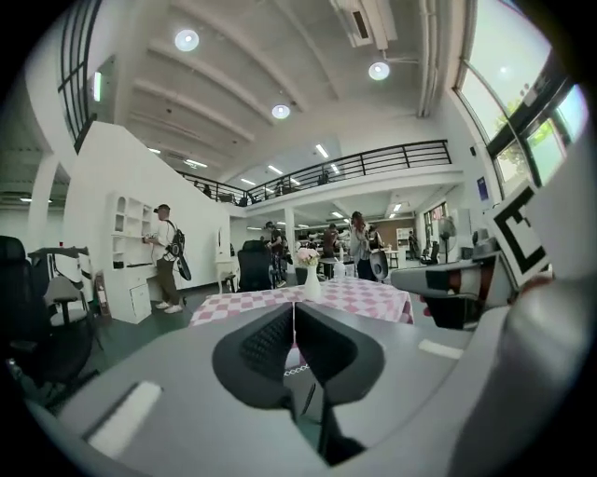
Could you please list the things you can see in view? Gripper jaws, a checkered tablecloth, a vase with flowers, office chairs, people, white shelves, ceiling lights, railings, windows and a black-and-white square marker.
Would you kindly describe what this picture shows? A wide fisheye view past a gripper's dark jaws shows a bright, high-ceilinged workspace with a checkered tablecloth, office chairs, several people and an upper walkway with black railings.
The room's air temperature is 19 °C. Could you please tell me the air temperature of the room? 19 °C.
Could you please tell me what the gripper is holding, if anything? Nothing.
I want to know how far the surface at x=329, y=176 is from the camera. 402 cm
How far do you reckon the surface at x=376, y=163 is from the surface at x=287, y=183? 293 cm
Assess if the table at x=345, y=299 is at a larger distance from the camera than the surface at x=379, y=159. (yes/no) No
